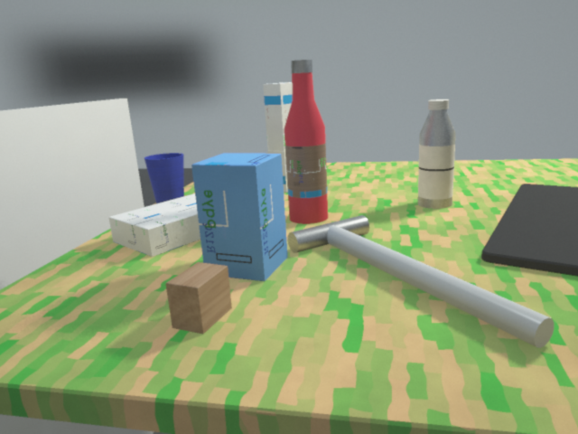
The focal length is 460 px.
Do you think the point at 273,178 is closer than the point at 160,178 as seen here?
Yes

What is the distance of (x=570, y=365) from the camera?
32.7 centimetres

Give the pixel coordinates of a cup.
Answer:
(166, 175)

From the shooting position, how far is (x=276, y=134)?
844mm

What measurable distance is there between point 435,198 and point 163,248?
0.413 metres

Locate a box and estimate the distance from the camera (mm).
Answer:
(157,226), 584 mm

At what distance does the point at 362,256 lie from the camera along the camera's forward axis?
1.692 feet

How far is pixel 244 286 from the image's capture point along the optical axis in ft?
1.598

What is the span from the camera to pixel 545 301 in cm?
41.7

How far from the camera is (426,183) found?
71.0 cm

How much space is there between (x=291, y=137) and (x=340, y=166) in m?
0.449

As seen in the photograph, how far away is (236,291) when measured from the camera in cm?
47.6

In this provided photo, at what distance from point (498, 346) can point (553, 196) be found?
1.450ft

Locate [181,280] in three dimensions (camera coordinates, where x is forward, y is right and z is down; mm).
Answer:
(402, -94, 56)

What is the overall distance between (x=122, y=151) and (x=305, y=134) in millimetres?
725

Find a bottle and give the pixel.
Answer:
(436, 157)

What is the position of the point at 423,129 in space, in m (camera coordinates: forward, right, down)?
(0.700, 0.206, -0.135)

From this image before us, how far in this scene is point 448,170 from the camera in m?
0.698

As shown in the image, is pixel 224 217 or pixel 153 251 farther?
pixel 153 251

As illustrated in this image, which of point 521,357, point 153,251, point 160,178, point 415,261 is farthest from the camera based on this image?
point 160,178
